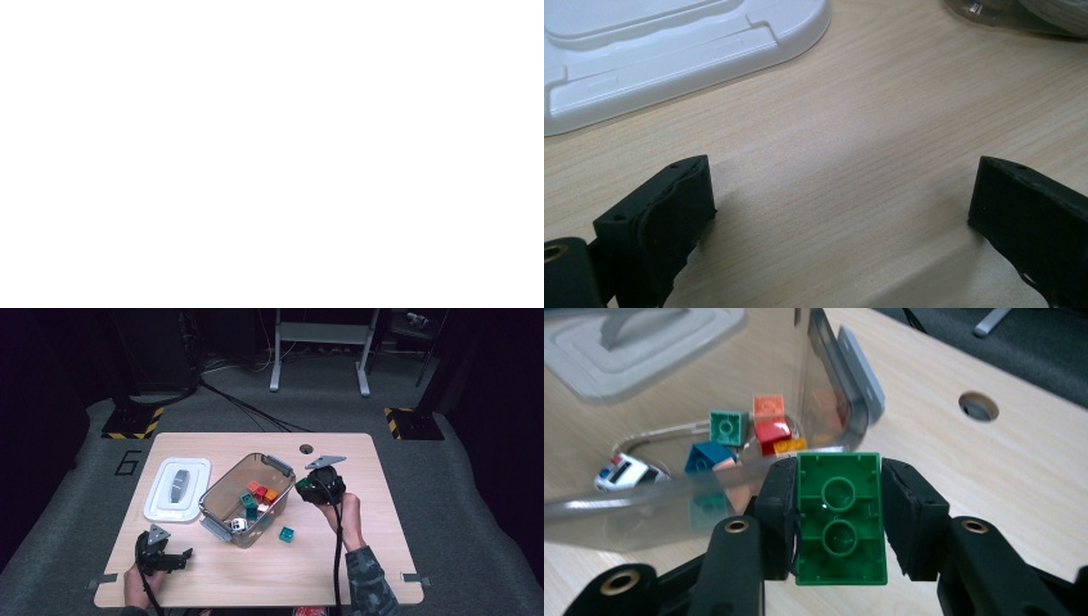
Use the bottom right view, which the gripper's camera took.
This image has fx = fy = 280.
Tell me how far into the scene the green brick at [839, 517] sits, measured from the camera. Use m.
0.094 meters
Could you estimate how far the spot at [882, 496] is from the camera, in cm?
9.5 centimeters
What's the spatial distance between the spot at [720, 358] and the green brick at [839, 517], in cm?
33.5 centimeters
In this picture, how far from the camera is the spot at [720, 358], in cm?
36.2 centimeters
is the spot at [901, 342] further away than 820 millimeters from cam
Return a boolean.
false
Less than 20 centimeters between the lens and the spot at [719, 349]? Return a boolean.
false
